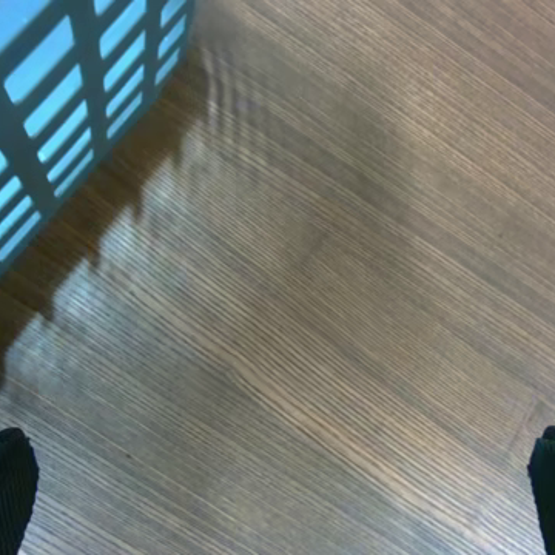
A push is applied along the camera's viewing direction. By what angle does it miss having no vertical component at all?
About 74°
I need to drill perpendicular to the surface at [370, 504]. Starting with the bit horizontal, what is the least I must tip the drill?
About 90°
